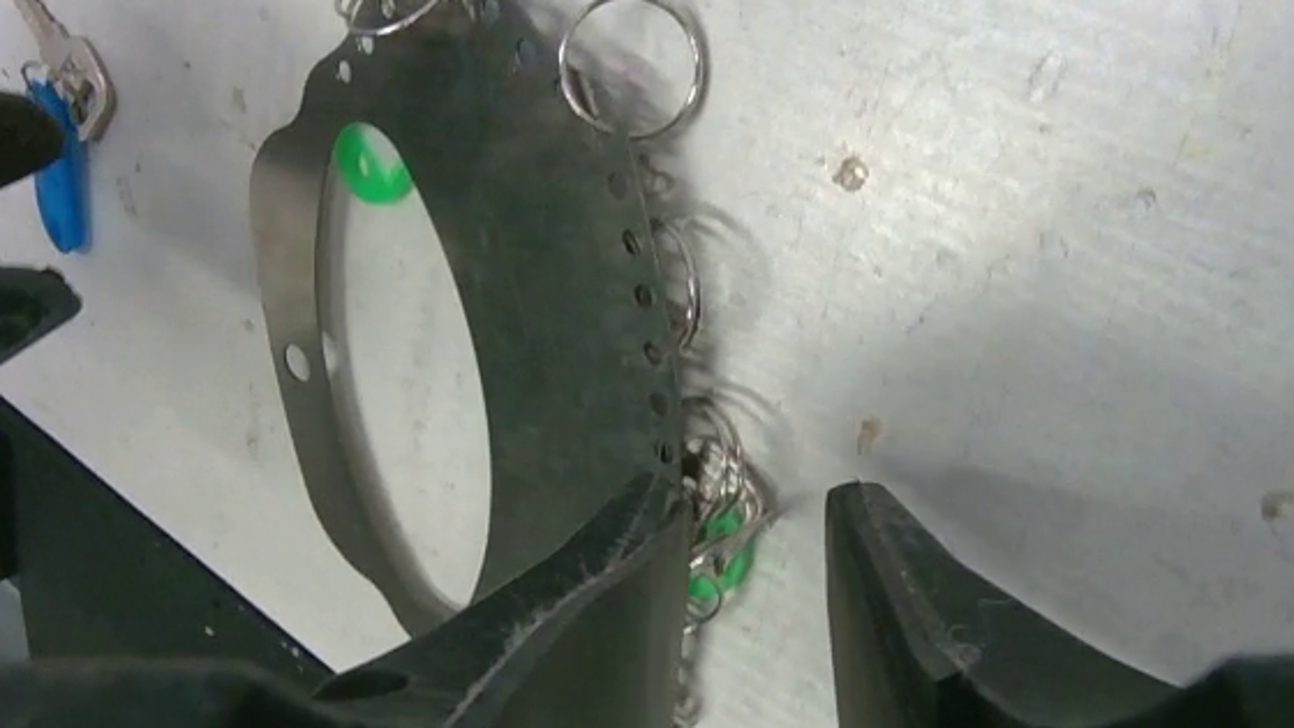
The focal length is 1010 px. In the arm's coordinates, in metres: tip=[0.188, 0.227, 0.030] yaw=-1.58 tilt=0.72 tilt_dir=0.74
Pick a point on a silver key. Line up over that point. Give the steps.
Silver key: at (70, 58)
Where the gripper would land: (835, 429)
Error right in the image ~ -0.218 m
Error up in the image ~ 0.053 m
Image right, in the arm's axes = (cos(yaw), sin(yaw)) = (cos(-1.58), sin(-1.58)) = (-0.009, -1.000)
Image up, in the arm's axes = (-sin(yaw), cos(yaw)) = (1.000, -0.009)
Move = error right * image right + error up * image up = -0.218 * (-0.009, -1.000) + 0.053 * (1.000, -0.009) = (0.055, 0.218) m
Target = tip + move = (0.188, 0.227) + (0.055, 0.218) = (0.243, 0.445) m
Length of the move = sqrt(0.055**2 + 0.218**2) = 0.225 m
Lined up before moving (within 0.02 m)? 0.225 >= 0.02, so no
